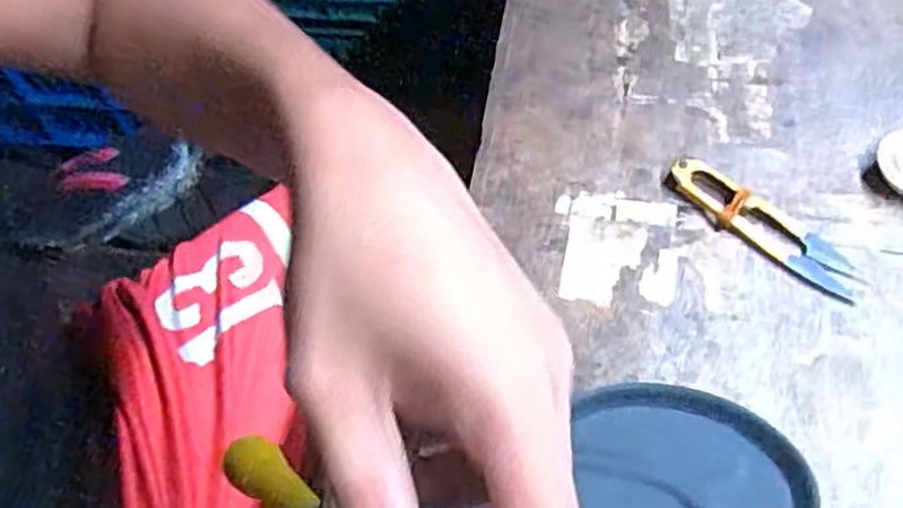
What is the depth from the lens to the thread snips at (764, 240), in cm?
37.7
